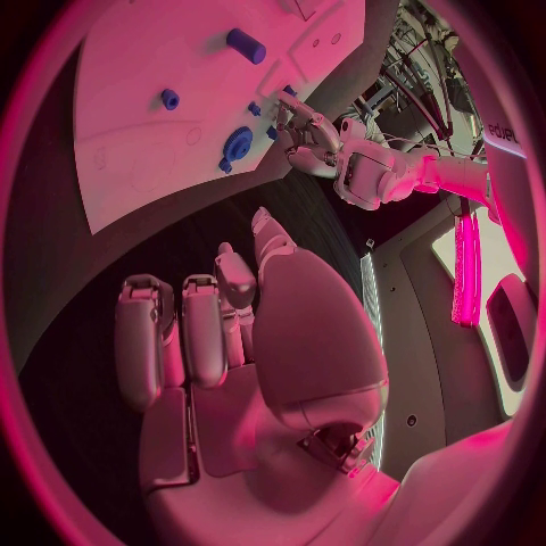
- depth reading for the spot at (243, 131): 21.3 centimeters
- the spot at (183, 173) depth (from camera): 19.5 centimeters
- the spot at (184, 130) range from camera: 13.6 centimeters
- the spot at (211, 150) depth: 20.5 centimeters
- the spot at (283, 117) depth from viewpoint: 22.5 centimeters
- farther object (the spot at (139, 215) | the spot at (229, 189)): the spot at (229, 189)
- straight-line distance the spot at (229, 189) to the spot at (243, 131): 18.7 centimeters
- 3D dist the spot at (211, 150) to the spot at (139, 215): 13.9 centimeters
